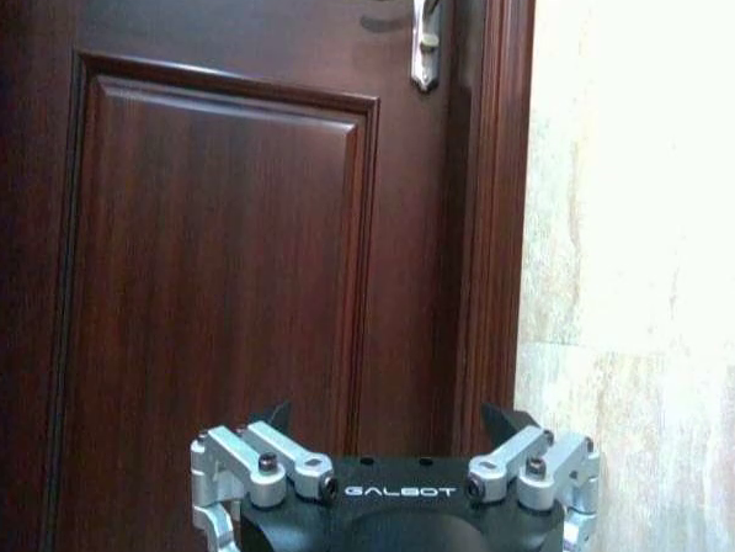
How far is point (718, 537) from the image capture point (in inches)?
22.28

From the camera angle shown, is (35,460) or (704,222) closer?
(35,460)

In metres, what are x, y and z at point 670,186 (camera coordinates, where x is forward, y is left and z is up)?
(0.571, -0.429, 0.095)

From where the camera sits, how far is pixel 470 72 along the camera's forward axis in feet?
1.848

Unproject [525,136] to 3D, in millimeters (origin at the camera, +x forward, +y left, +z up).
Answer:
(523, -204, 135)

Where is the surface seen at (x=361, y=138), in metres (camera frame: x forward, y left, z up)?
(0.611, 0.010, 0.155)

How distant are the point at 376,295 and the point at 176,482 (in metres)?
0.347

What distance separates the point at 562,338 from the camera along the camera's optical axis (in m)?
0.542

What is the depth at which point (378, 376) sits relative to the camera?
605 millimetres

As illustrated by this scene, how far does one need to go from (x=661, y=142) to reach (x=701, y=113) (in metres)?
0.071

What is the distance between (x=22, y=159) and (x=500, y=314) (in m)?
0.650

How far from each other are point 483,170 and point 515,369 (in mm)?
196

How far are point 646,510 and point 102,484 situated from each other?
75.0cm

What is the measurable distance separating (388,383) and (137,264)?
380 mm

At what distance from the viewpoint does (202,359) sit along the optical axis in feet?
1.880

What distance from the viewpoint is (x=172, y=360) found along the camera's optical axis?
1.860 feet

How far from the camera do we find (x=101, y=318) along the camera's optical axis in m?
0.553

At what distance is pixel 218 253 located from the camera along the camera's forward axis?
1.897 feet

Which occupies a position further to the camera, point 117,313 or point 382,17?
point 382,17

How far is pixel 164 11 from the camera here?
0.572 meters
